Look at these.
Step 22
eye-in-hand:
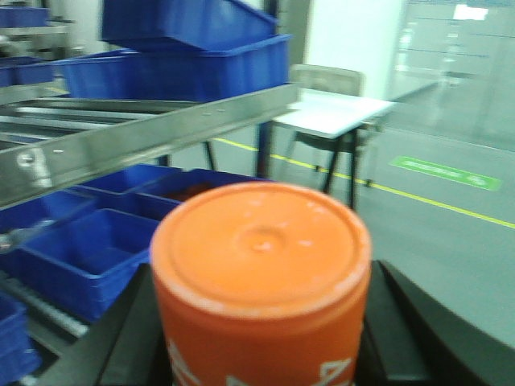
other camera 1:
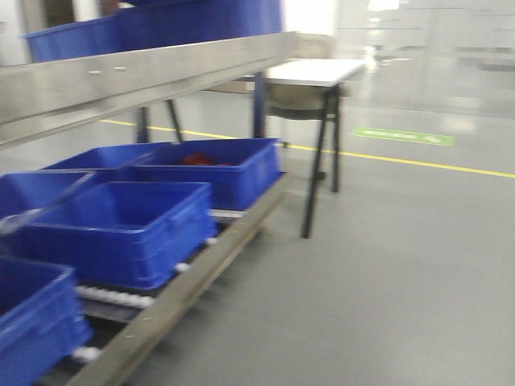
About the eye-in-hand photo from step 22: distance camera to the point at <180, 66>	45.6 inches
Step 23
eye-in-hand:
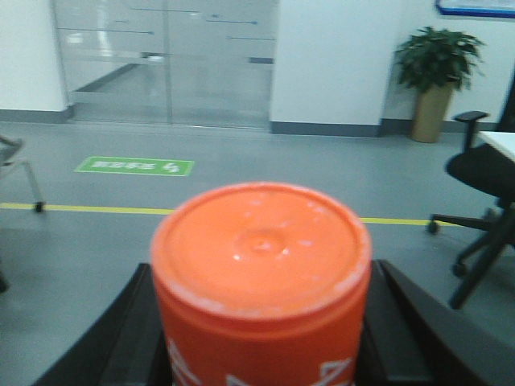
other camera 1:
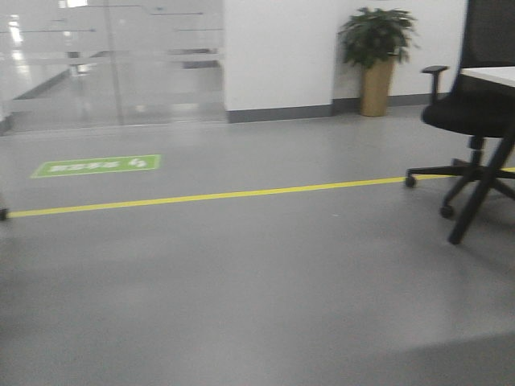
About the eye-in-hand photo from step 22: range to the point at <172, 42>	42.1 inches
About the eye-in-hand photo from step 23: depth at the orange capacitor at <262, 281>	3.0 inches
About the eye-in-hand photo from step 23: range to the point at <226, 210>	3.7 inches
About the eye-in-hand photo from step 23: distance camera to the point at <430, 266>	73.7 inches
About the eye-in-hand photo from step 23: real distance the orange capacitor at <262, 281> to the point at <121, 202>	93.3 inches
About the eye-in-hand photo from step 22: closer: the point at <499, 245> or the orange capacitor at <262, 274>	The orange capacitor at <262, 274>
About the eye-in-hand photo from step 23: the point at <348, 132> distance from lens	138.5 inches
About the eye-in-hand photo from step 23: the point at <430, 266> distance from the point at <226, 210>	78.7 inches
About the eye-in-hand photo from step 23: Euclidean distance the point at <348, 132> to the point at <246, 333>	140.5 inches
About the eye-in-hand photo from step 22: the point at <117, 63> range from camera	50.6 inches
